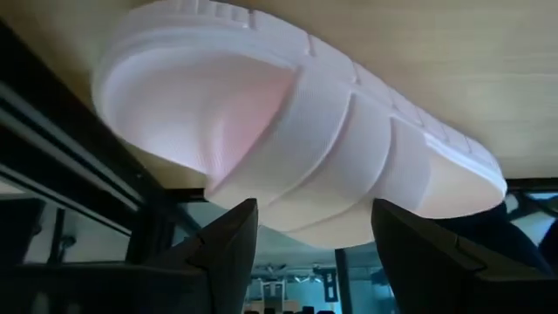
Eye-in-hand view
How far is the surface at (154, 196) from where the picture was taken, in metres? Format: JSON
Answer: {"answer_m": 0.238}
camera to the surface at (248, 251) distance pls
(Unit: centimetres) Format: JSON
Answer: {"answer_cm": 8.6}
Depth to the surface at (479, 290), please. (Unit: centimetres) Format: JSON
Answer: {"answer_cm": 4.8}
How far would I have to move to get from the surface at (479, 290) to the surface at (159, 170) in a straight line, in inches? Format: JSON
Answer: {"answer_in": 8.7}
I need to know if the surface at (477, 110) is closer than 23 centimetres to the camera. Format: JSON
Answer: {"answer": true}
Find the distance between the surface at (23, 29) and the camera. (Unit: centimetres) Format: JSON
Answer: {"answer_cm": 10.8}
